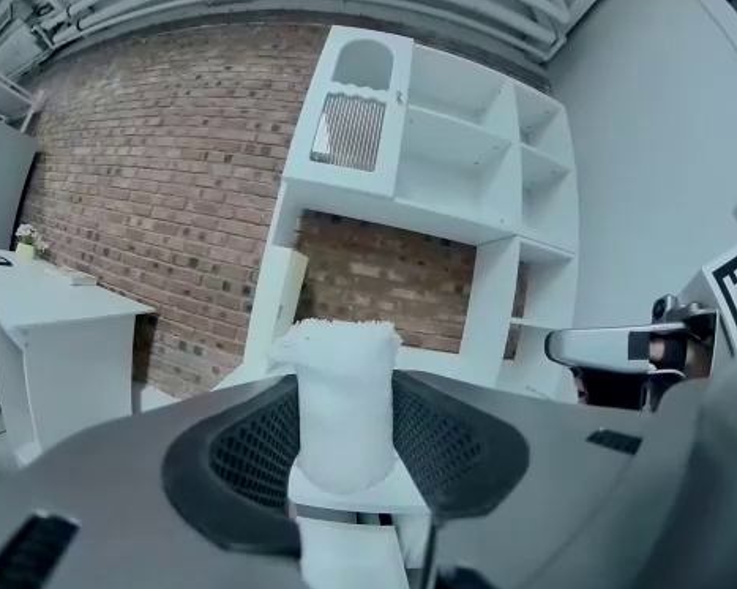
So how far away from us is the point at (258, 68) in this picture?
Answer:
About 29.9 in.
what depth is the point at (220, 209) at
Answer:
About 31.4 in.
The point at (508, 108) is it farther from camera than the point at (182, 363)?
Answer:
No.
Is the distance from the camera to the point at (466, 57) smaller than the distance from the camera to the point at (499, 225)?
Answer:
No.
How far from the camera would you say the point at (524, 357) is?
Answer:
About 34.6 in.
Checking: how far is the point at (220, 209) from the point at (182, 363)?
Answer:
About 26.4 in.
